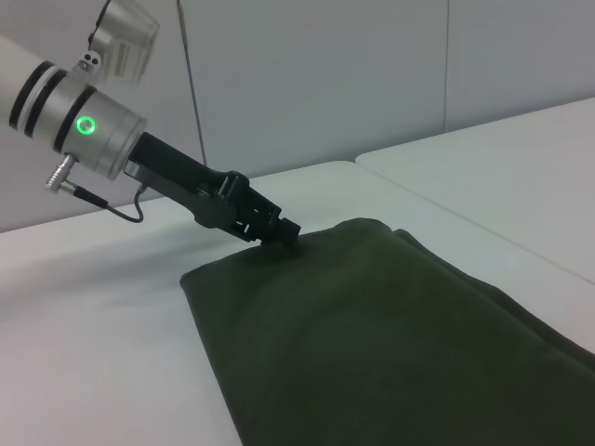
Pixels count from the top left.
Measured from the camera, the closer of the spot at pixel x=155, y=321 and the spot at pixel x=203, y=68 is the spot at pixel x=155, y=321.
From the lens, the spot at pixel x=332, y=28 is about 75.0 centimeters away.
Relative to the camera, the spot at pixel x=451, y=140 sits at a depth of 85.3 centimeters.
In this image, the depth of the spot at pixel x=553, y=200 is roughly 62.1 centimeters.
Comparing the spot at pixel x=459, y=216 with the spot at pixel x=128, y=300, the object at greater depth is the spot at pixel x=459, y=216.
